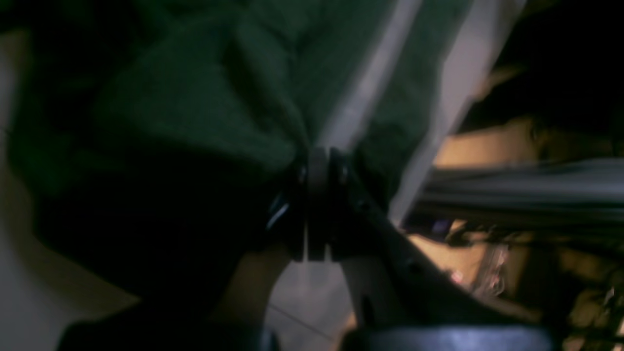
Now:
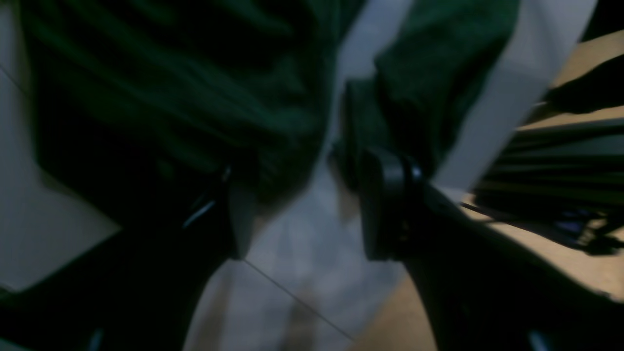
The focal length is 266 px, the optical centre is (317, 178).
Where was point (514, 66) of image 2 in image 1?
[428, 135]
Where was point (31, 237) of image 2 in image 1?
[31, 315]
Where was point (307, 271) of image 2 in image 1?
[309, 295]
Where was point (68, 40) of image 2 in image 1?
[113, 108]
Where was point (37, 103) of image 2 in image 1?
[63, 169]
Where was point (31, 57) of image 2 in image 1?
[53, 119]
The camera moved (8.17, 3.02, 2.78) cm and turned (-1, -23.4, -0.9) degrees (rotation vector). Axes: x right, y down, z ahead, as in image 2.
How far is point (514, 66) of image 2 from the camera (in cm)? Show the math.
Match in image 1: (428, 135)
Lens distortion: small
Corrected for the turn = (428, 135) rotated by (1, 23.4, 0.9) degrees = (595, 118)
Shift in x = 595 - 514 = 81 px
Pixels from centre = 595 - 317 = 278 px
Depth = (focal length * move right - pixels from centre * move ahead) / shift = (266 * 8.17 - 278 * 2.78) / 81 = (2173.22 - 772.84) / 81 = 1400.38 / 81 = 17.3 cm
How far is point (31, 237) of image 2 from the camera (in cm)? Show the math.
Match in image 1: (31, 315)
Lens distortion: too large to triangulate
Estimated depth: about 14.7 cm
